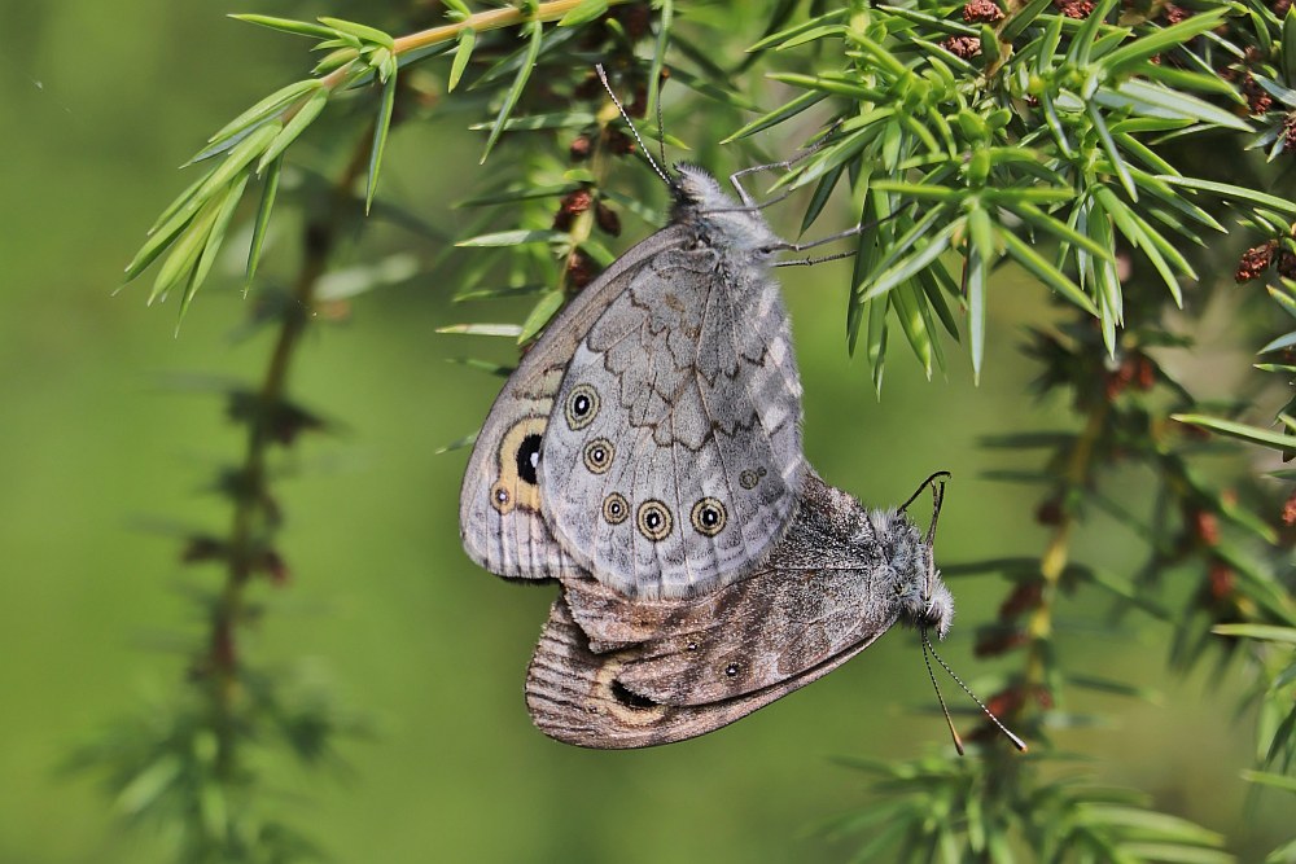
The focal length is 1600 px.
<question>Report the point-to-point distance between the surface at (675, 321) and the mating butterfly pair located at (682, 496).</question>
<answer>About 1.2 centimetres</answer>
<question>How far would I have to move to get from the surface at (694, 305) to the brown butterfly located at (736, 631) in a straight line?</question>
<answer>About 2.2 centimetres</answer>
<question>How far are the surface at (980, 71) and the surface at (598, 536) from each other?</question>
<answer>About 3.8 centimetres</answer>
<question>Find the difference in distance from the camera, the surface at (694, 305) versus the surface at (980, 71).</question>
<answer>About 2.6 centimetres</answer>
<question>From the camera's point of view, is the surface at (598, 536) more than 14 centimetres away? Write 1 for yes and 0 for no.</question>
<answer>0</answer>
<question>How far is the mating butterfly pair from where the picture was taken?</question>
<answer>About 10.5 centimetres</answer>
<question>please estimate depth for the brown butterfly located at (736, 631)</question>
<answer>About 10.0 centimetres</answer>
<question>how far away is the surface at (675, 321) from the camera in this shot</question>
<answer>About 10.7 centimetres</answer>
